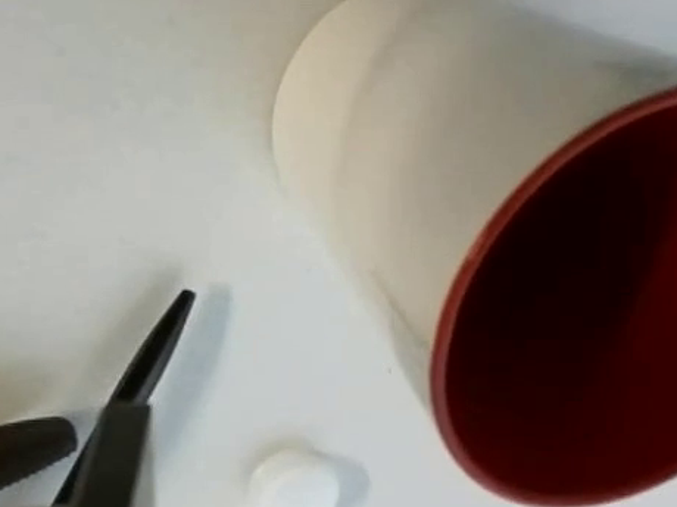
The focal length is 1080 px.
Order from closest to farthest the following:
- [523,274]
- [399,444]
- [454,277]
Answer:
[454,277]
[523,274]
[399,444]

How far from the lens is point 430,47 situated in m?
0.226

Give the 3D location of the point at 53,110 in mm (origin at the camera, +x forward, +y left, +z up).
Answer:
(250, 67, 33)

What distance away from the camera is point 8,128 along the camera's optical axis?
0.813 ft

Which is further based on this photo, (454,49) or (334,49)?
(334,49)

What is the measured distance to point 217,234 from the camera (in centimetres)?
28.2

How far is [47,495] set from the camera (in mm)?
295

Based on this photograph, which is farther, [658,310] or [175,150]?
[175,150]

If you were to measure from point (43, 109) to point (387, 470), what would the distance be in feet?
0.542

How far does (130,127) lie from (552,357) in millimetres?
113

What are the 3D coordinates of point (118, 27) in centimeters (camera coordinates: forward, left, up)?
(24.7, 5.0, 5.2)

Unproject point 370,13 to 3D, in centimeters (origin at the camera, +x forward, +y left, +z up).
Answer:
(25.4, -0.7, 5.5)

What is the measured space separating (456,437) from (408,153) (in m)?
0.054

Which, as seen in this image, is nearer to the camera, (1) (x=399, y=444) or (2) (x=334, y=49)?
(2) (x=334, y=49)

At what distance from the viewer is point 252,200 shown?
28.1cm

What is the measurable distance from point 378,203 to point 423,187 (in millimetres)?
17

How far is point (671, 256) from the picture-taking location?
0.792ft

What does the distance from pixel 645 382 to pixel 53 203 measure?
5.61 inches

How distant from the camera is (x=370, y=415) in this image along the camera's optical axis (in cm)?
33.2

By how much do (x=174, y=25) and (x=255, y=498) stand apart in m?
0.150

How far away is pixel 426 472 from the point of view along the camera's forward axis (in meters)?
0.353

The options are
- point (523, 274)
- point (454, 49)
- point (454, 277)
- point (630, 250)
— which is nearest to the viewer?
point (454, 277)

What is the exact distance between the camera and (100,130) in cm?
25.6
